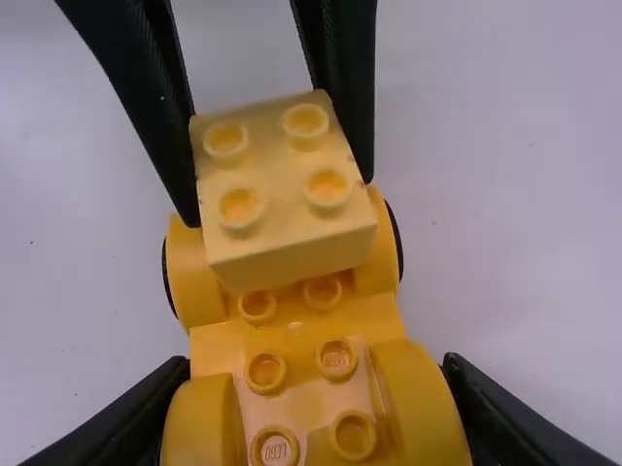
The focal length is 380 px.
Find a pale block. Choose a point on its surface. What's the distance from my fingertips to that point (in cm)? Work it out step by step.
Where the fingertips would meet: pixel (314, 377), depth ≈ 9.5 cm
Pale block: pixel (282, 184), depth ≈ 7.5 cm
Ahead = object depth − fingertip depth = 7.5 − 9.5 = -2.0 cm
Right of the fingertips ≈ -0.7 cm
Down from the fingertips ≈ -4.5 cm
Total distance = √(ahead² + right² + down²) = √((-2.0)² + (-0.7)² + (-4.5)²) = 5.0 cm
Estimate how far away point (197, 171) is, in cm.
7.7
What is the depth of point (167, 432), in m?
0.071
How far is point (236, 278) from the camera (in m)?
0.075
